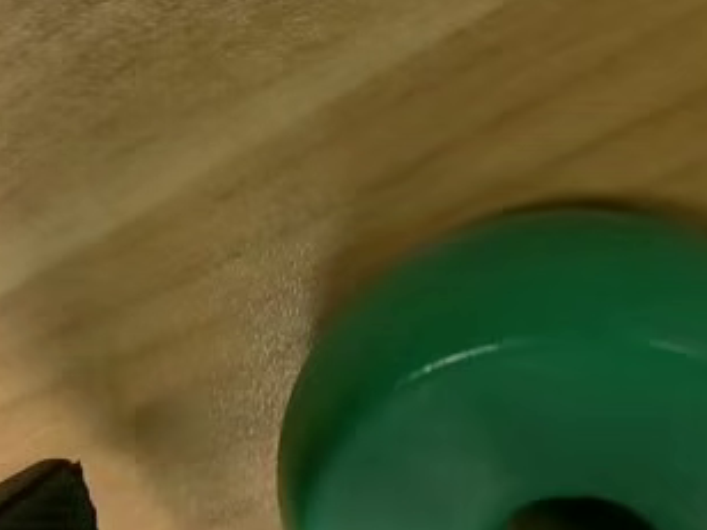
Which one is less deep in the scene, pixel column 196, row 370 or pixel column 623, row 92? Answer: Pixel column 623, row 92, I think.
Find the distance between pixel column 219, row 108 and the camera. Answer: I'd estimate 8.6 cm.
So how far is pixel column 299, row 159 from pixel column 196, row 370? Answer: Roughly 2.9 cm.
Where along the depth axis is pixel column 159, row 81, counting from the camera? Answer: Depth: 8.6 cm.
